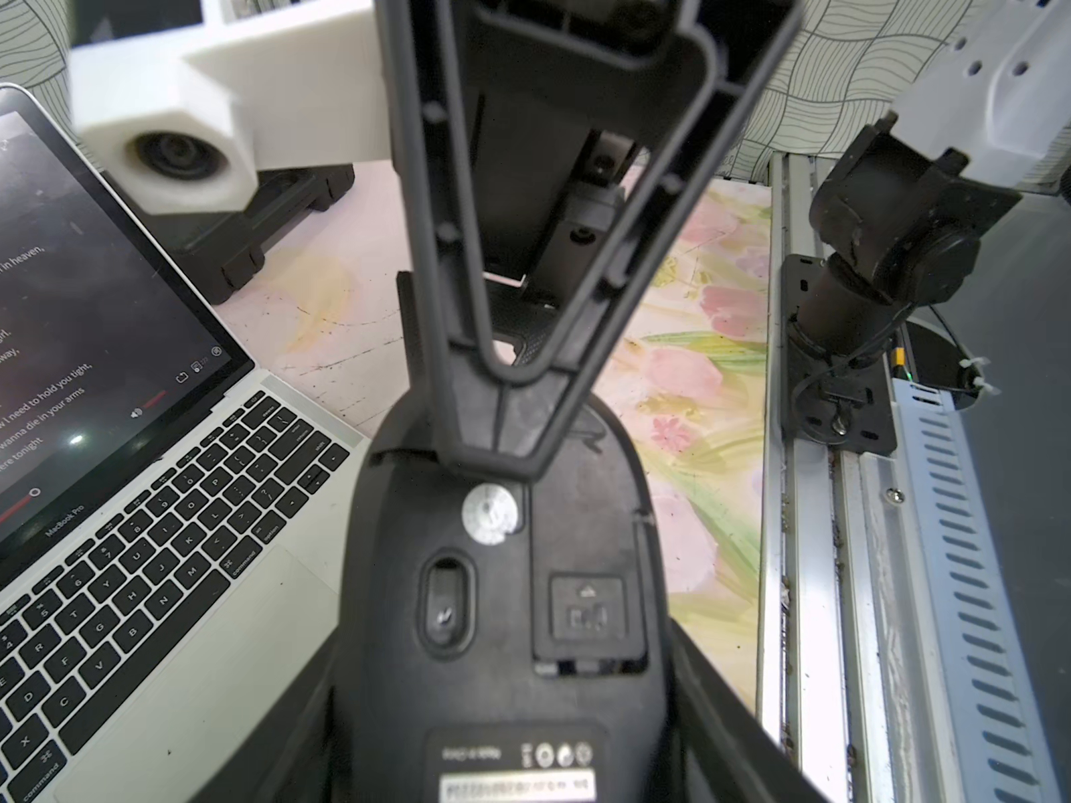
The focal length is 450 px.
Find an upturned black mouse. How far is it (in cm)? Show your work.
Location: (494, 591)
Opposite edges: (343, 599), (664, 599)
Size in pixels = 664 - 343 = 321 px
Actual size: about 5.5 cm
Depth = focal length * actual size / size in pixels = 450 * 5.5 / 321 = 7.7 cm
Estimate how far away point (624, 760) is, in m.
0.069
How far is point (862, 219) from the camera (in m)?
0.276
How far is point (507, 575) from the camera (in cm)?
7.5
